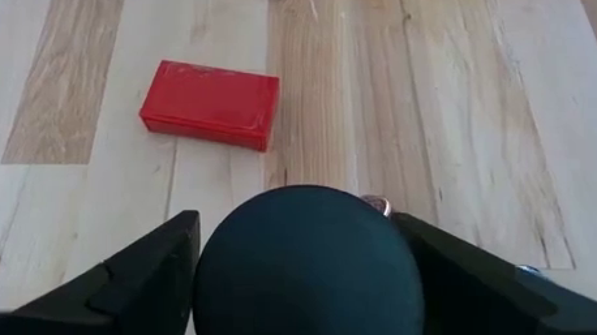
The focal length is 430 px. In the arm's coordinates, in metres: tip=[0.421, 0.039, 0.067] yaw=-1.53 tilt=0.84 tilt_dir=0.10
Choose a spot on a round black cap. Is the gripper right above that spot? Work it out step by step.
Round black cap: pixel (308, 284)
Spot straight below the gripper: (295, 228)
Gap right in the picture ≈ 0.001 m
Gap up in the picture ≈ -0.018 m
Picture right, in the arm's axes = (cos(yaw), sin(yaw)) = (cos(-1.53), sin(-1.53)) = (0.041, -0.999)
Picture up, in the arm's axes = (-sin(yaw), cos(yaw)) = (0.999, 0.041)
Move = gap right · picture right + gap up · picture up = 0.001 · (0.041, -0.999) + (-0.018) · (0.999, 0.041) = (-0.018, -0.002) m
Target = tip + move = (0.421, 0.039) + (-0.018, -0.002) = (0.403, 0.037) m
Length of the move = √((-0.018)² + (-0.002)²) = 0.018 m
Lined up (within 0.02 m)? 0.018 < 0.02, so yes
